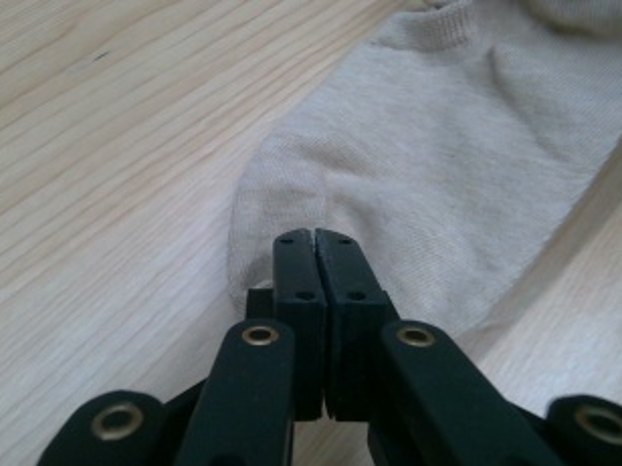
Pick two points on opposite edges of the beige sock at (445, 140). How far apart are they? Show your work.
Actual size ≈ 8.2 cm
Edges: (341, 64), (558, 223)
Size in the image = √((558 − 341)² + (223 − 64)²) = 269 px
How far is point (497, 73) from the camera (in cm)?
13.7
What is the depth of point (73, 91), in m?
0.148
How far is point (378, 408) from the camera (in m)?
0.072
